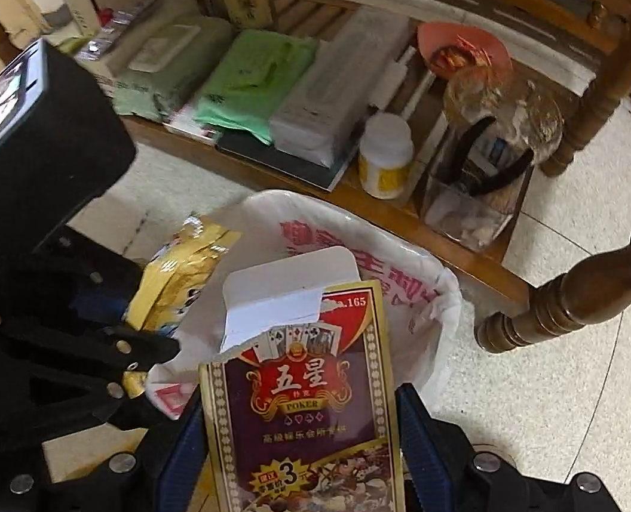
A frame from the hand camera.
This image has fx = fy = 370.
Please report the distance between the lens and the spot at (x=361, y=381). 10.2 cm.
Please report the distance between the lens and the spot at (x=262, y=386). 10.1 cm.
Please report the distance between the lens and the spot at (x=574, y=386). 43.5 cm.
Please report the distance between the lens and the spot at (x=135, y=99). 40.3 cm.
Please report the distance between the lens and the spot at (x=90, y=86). 6.6 cm.
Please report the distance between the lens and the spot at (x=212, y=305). 33.9 cm.
